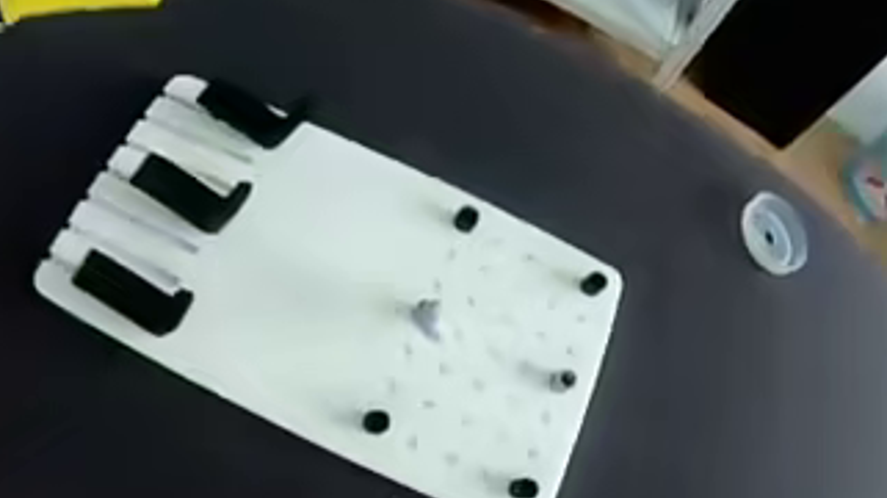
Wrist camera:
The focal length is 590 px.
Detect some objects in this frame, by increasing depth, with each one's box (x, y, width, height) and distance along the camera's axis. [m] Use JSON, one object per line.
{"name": "black plastic clip", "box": [72, 249, 121, 86], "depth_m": 0.252}
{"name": "black plastic clip", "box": [130, 152, 121, 83], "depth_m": 0.272}
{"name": "black plastic clip", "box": [199, 80, 108, 69], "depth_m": 0.297}
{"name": "white round lid", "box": [741, 191, 66, 86], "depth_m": 0.376}

